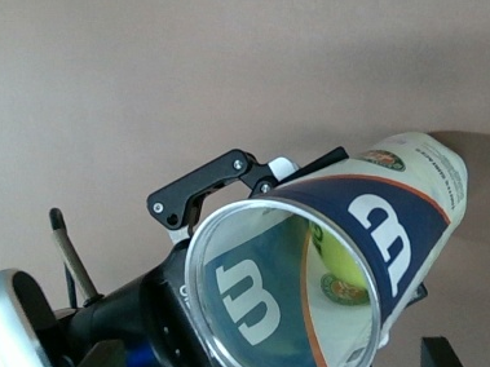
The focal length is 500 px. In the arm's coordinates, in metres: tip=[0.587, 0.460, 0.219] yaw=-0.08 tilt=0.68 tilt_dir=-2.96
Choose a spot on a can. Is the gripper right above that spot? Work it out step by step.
Can: at (305, 272)
Going straight down, the gripper lands at: (456, 207)
Gap right in the picture: about -0.031 m
Gap up in the picture: about -0.007 m
Picture right, in the arm's axes = (cos(yaw), sin(yaw)) = (cos(-0.08), sin(-0.08)) = (0.997, -0.080)
Picture up, in the arm's axes = (-sin(yaw), cos(yaw)) = (0.080, 0.997)
Move = gap right * picture right + gap up * picture up = -0.031 * (0.997, -0.080) + (-0.007) * (0.080, 0.997) = (-0.031, -0.004) m
New position = tip + move = (0.587, 0.460) + (-0.031, -0.004) = (0.556, 0.456) m
Distance to move = sqrt((-0.031)^2 + (-0.004)^2) = 0.031 m
Lined up (within 0.02 m)? 0.031 >= 0.02, so no
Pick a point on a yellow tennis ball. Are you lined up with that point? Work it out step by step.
Yellow tennis ball: at (336, 259)
Going straight down, the gripper lands at: (456, 207)
Gap right in the picture: about -0.022 m
Gap up in the picture: about -0.004 m
Picture right, in the arm's axes = (cos(yaw), sin(yaw)) = (cos(-0.08), sin(-0.08)) = (0.997, -0.080)
Picture up, in the arm's axes = (-sin(yaw), cos(yaw)) = (0.080, 0.997)
Move = gap right * picture right + gap up * picture up = -0.022 * (0.997, -0.080) + (-0.004) * (0.080, 0.997) = (-0.022, -0.002) m
New position = tip + move = (0.587, 0.460) + (-0.022, -0.002) = (0.565, 0.458) m
Distance to move = sqrt((-0.022)^2 + (-0.002)^2) = 0.022 m
Lined up (within 0.02 m)? 0.022 >= 0.02, so no
